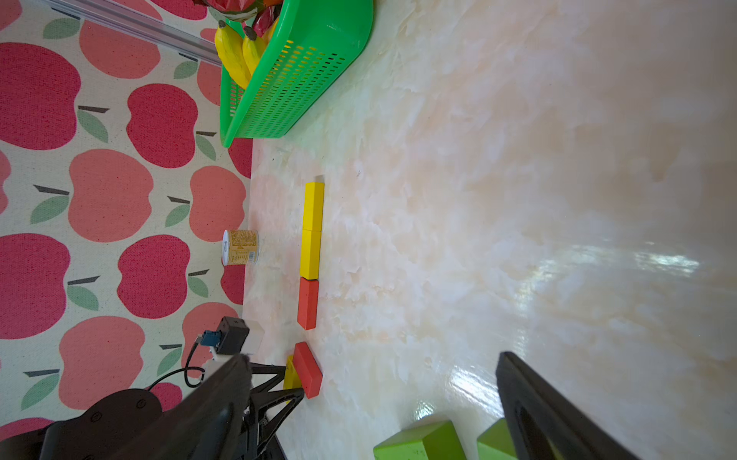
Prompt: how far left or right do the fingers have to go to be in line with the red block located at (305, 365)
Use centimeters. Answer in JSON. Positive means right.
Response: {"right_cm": -8.3}

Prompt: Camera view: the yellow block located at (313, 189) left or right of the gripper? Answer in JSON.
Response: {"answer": "left"}

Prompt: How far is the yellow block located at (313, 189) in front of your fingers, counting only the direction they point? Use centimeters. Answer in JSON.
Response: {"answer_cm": 26.3}

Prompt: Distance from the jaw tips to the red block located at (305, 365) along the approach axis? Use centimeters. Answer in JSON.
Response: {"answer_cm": 15.9}

